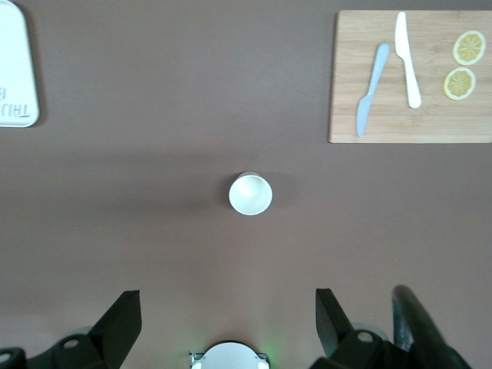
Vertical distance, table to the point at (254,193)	1.0 inches
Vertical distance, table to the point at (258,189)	1.2 inches
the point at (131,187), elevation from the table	0.0 inches
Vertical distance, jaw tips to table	18.0 inches
